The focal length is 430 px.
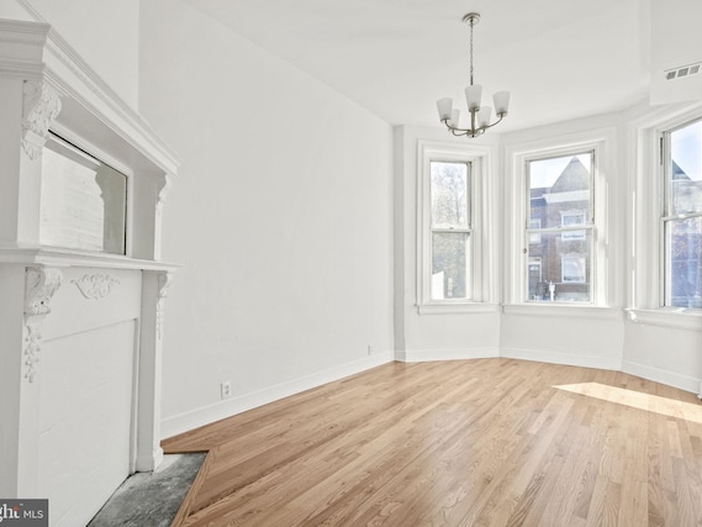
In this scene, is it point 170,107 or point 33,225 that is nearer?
point 33,225

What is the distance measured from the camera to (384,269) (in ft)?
16.7

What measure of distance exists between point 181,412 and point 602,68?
437cm

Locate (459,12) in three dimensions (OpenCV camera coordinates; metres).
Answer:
(0.76, -1.75, 2.97)

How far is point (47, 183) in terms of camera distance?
1560 mm

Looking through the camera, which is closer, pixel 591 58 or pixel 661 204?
pixel 591 58

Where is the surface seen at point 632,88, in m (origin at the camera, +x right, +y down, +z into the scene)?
(2.72, -1.69, 4.09)

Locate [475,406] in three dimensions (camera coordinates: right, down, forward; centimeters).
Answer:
(99, 114, 337)

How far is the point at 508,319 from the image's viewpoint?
535 cm

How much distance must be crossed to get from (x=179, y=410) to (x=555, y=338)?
418 cm

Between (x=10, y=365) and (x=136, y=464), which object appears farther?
(x=136, y=464)

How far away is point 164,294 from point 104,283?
0.49 metres

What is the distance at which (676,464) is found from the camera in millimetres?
2348

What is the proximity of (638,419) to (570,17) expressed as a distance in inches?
115

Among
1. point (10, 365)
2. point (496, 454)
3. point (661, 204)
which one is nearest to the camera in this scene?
point (10, 365)

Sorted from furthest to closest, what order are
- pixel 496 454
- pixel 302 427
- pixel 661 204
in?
pixel 661 204 > pixel 302 427 > pixel 496 454

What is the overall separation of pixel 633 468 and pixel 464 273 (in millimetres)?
3348

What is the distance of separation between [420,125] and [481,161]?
949 millimetres

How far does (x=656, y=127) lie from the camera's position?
4325mm

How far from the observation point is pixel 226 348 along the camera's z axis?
124 inches

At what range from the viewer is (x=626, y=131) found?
458 cm

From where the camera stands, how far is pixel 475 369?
4.65m

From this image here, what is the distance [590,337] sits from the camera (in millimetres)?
4800
